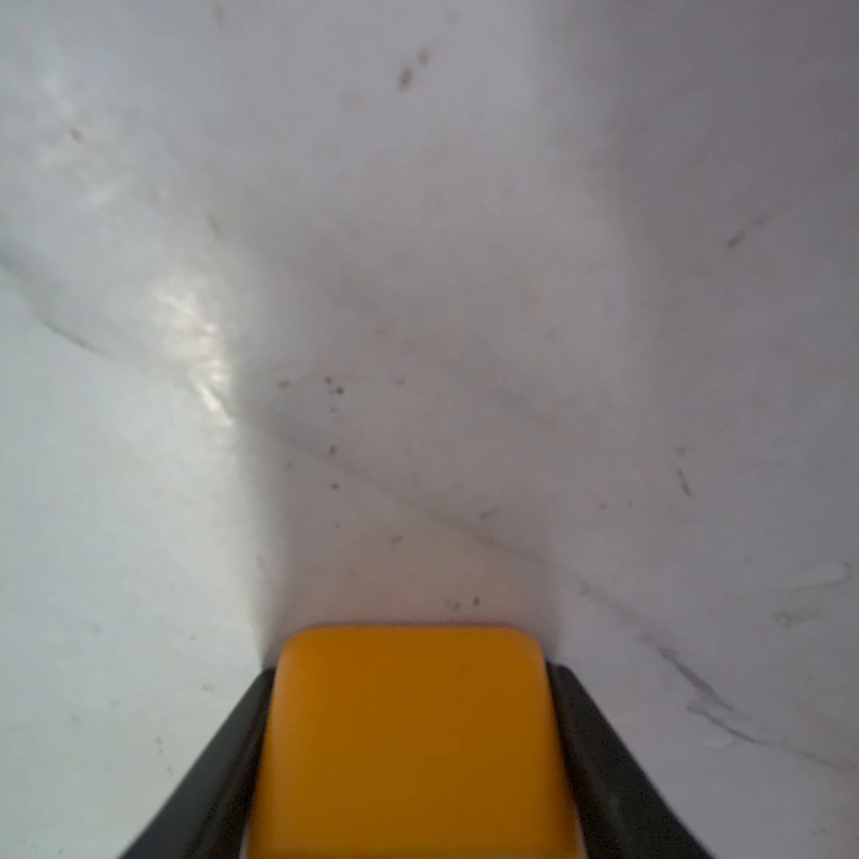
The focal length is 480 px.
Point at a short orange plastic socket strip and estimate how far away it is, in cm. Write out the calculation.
Location: (414, 762)
Endpoints: (264, 742), (559, 742)
Span in pixels = 559 - 264 = 295 px
Real span: about 4.6 cm
Depth = focal length * real span / span in pixels = 480 * 4.6 / 295 = 7.5 cm
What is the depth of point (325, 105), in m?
0.046
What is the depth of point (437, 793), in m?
0.070
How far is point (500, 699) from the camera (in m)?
0.077
